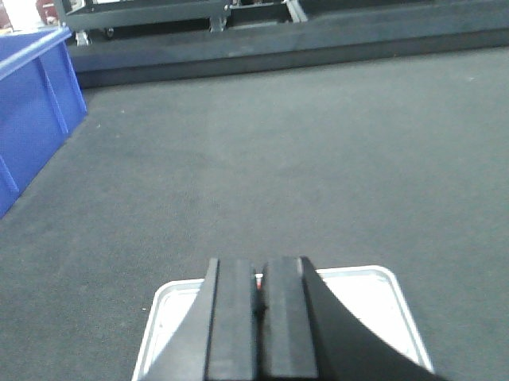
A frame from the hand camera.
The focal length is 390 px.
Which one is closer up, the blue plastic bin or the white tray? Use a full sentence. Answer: Out of the blue plastic bin and the white tray, closest to the camera is the white tray.
